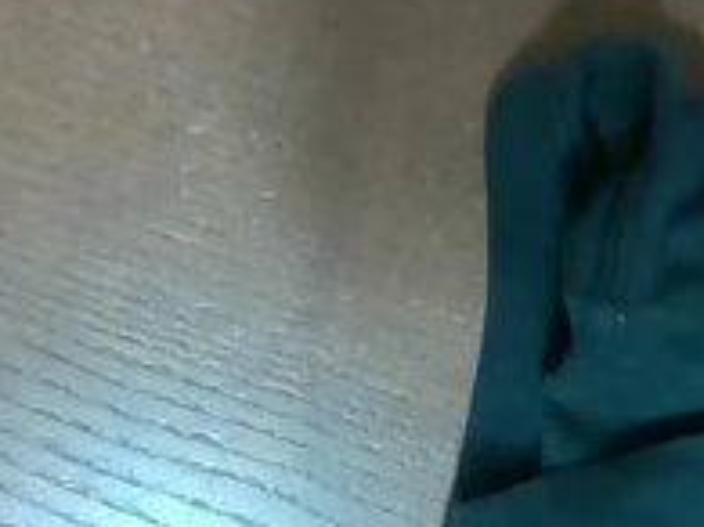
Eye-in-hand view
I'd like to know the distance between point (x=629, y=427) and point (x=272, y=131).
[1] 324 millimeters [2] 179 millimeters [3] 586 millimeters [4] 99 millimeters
[4]

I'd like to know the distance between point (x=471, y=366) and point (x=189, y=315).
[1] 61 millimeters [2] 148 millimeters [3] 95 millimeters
[1]

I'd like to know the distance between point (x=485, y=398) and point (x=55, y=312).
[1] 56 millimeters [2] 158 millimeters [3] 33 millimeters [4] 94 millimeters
[4]

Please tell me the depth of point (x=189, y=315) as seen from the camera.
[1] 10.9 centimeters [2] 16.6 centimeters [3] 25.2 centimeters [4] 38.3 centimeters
[3]

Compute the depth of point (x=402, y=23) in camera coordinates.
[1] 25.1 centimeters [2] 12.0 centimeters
[1]

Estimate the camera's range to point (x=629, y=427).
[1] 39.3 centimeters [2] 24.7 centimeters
[2]

